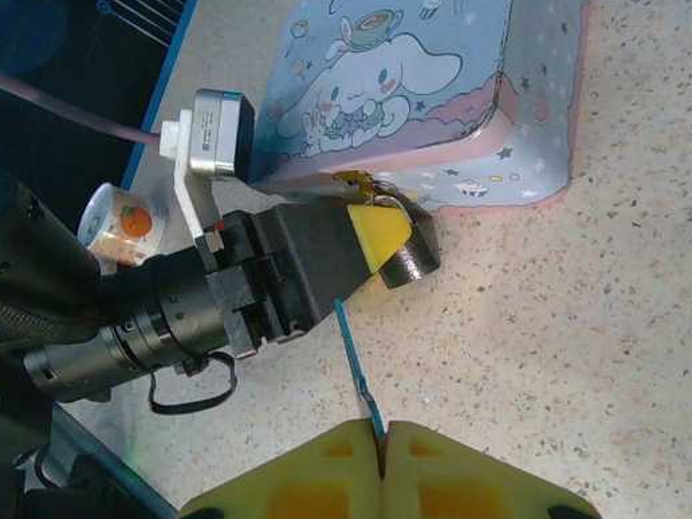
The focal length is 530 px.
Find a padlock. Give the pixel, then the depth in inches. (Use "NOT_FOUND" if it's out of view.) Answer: (411,262), 10.6 inches
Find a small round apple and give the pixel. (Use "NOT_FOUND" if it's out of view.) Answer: NOT_FOUND
